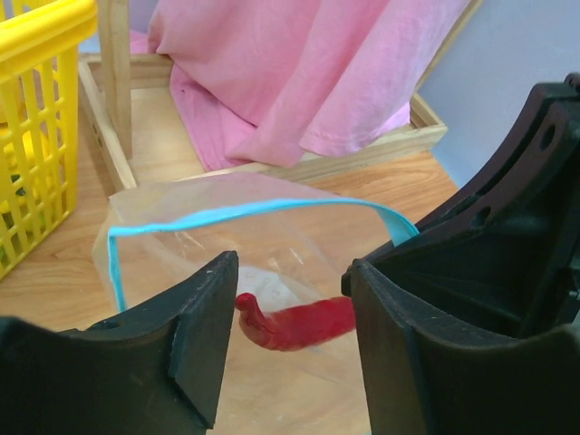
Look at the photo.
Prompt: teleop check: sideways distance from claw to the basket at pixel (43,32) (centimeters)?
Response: left by 14.5

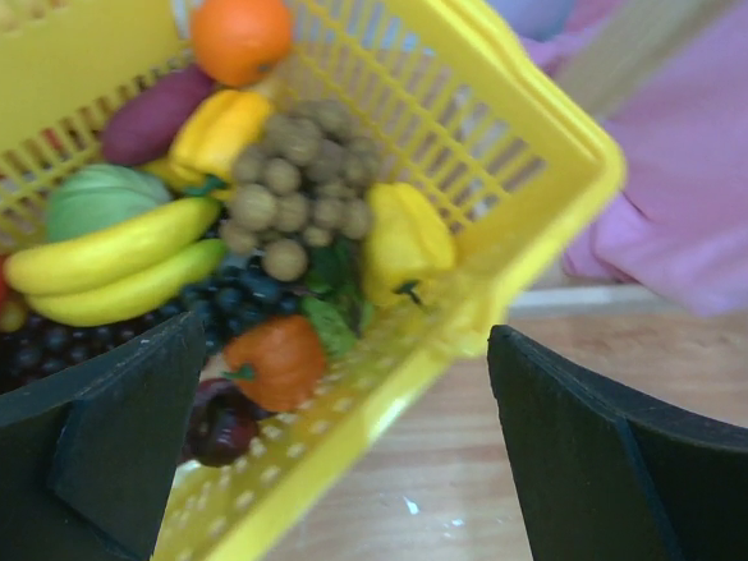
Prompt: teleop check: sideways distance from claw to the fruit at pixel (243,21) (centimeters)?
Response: left by 7.8

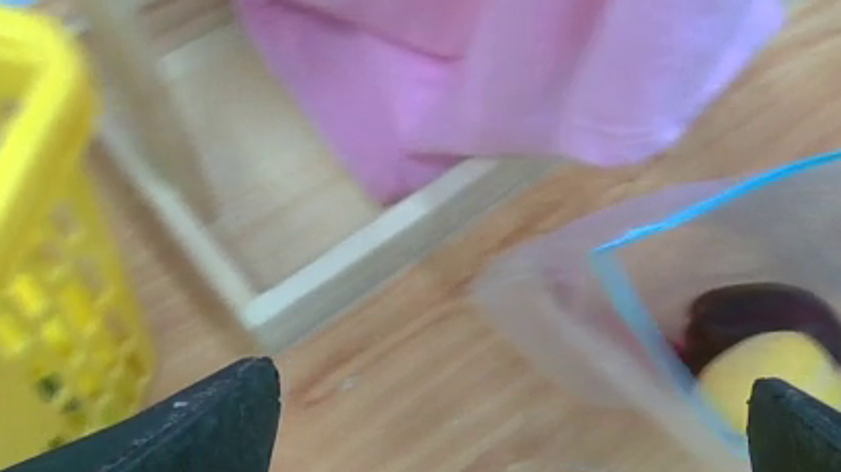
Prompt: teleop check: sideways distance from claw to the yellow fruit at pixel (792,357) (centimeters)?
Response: right by 12.3

